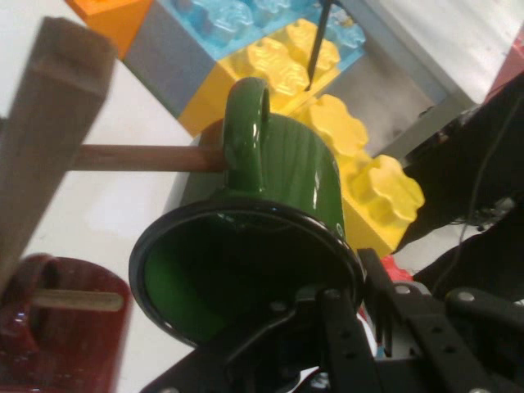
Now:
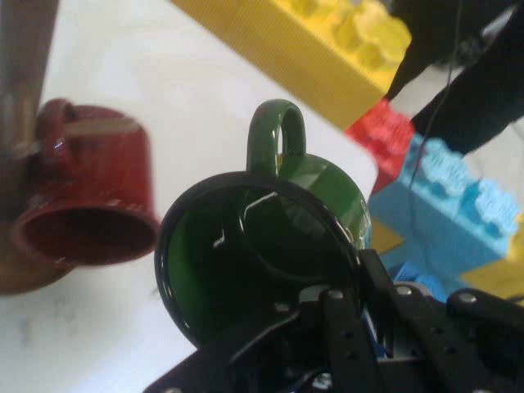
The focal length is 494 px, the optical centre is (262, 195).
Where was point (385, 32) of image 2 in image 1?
[399, 190]
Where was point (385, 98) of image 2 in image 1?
[391, 254]
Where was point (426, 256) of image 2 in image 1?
out of view
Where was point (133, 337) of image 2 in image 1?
out of view
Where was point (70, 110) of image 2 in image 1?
[51, 267]
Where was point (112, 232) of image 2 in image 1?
out of view
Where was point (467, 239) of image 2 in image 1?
out of view
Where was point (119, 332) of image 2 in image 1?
out of view
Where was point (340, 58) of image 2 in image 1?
[351, 208]
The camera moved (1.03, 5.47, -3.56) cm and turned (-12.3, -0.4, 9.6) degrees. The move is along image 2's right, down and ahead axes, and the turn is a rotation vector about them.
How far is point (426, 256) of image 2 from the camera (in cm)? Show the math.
Match in image 1: out of view, so can't triangulate
Depth ≈ 116.8 cm
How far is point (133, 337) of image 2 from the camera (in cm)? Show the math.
Match in image 1: out of view, so can't triangulate
Depth ≈ 41.5 cm
